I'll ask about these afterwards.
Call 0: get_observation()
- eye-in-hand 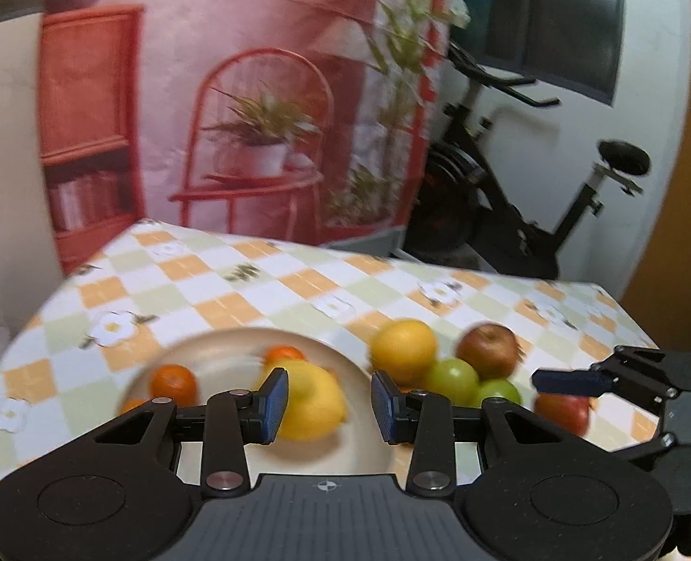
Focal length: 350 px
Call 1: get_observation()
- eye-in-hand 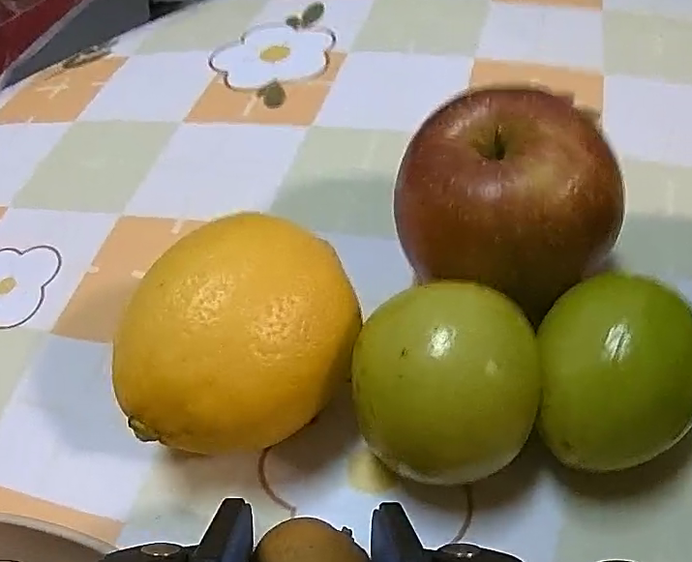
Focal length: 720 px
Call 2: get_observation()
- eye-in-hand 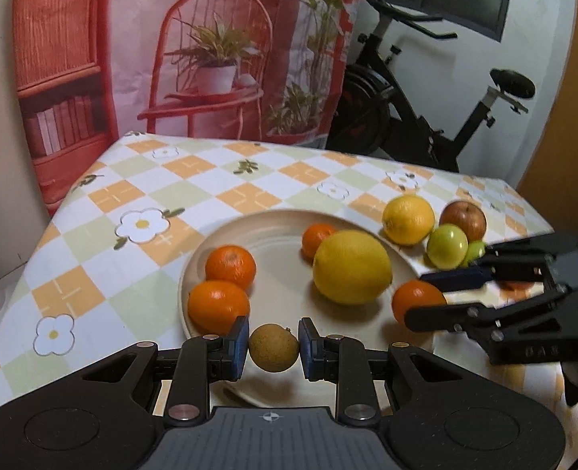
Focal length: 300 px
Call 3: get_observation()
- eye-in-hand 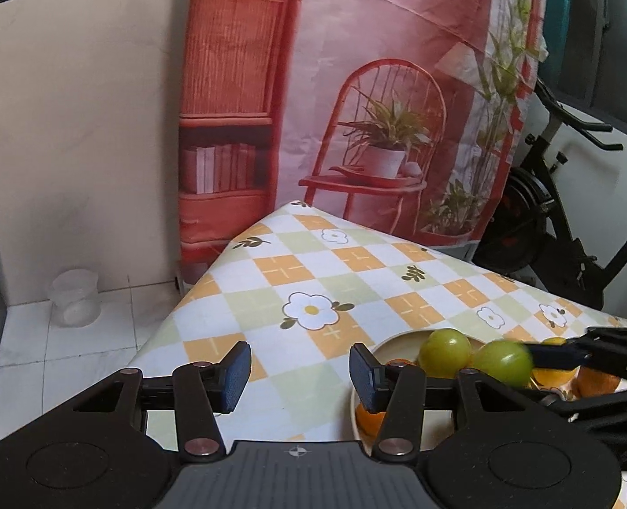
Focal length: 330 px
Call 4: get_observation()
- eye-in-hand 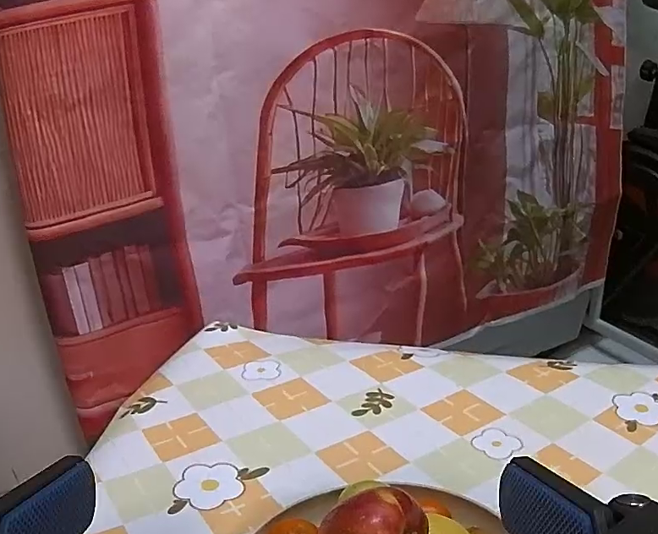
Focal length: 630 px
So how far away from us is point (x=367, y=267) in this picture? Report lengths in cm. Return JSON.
{"answer_cm": 105.1}

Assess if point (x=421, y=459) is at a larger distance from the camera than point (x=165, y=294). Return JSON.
{"answer": false}

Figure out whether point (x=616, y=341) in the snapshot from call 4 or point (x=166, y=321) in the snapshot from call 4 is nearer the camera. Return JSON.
{"answer": "point (x=166, y=321) in the snapshot from call 4"}

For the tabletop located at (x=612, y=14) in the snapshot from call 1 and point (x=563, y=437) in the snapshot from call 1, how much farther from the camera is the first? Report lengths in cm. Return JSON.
{"answer_cm": 15.1}

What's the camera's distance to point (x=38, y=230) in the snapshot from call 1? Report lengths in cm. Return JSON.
{"answer_cm": 25.0}

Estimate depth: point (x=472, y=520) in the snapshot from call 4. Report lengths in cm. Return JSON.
{"answer_cm": 39.0}

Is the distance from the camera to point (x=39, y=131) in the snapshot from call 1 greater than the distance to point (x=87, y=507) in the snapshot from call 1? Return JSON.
{"answer": true}

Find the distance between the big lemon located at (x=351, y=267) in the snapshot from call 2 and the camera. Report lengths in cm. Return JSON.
{"answer_cm": 20.0}

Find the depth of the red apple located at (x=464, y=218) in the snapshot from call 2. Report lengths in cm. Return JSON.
{"answer_cm": 29.5}

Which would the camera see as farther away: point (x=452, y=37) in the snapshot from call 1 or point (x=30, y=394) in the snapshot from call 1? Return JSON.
{"answer": "point (x=452, y=37) in the snapshot from call 1"}

